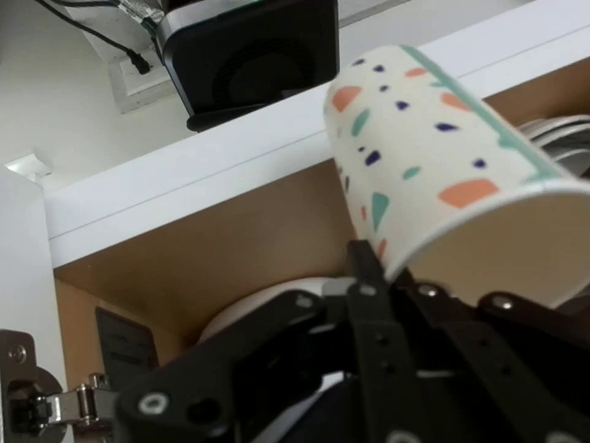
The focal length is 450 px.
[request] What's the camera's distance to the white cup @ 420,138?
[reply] approx. 156 mm
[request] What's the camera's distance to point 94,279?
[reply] approx. 266 mm
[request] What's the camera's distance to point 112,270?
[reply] approx. 264 mm
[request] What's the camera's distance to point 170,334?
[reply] approx. 384 mm
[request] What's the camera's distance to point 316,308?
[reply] approx. 118 mm
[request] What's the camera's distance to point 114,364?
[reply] approx. 278 mm
